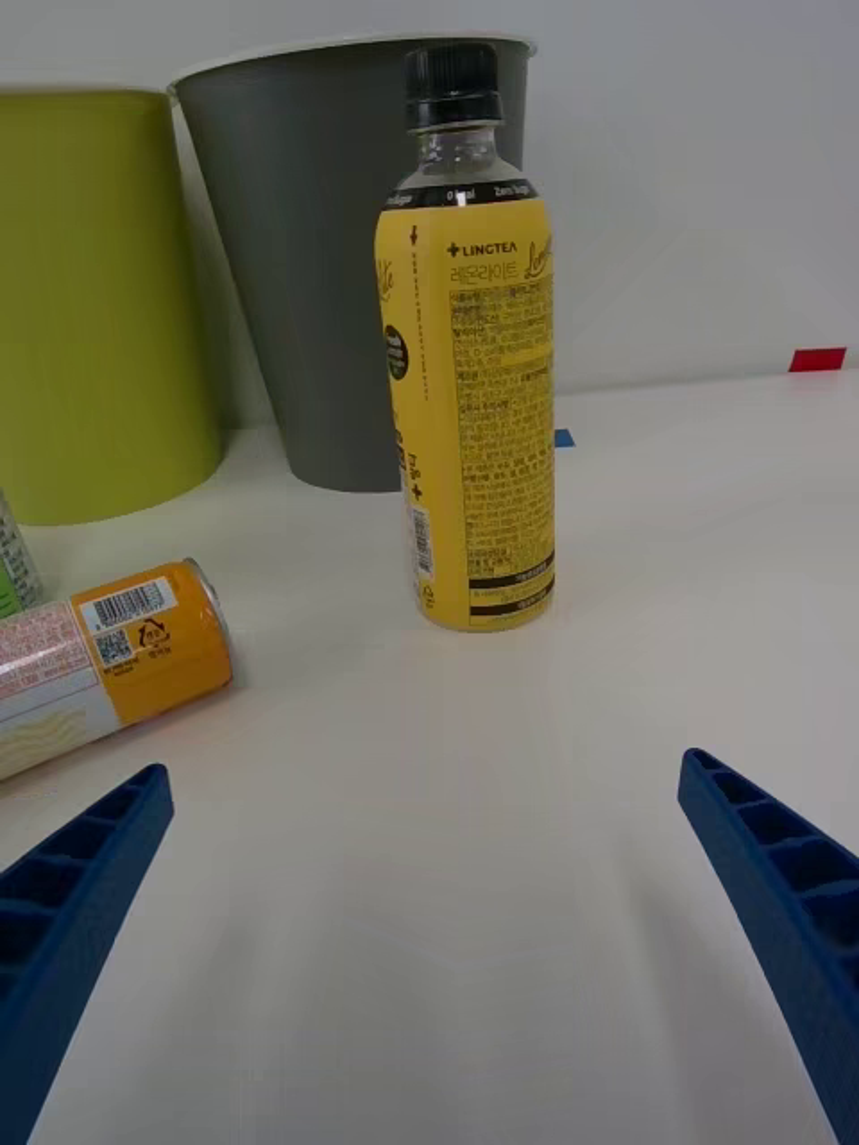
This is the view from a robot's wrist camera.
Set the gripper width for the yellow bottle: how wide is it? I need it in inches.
2.3
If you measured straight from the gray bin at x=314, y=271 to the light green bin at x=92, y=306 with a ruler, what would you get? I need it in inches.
5.0
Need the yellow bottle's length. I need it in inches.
8.0
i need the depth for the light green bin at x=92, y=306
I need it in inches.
15.2
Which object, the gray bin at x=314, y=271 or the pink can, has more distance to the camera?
gray bin
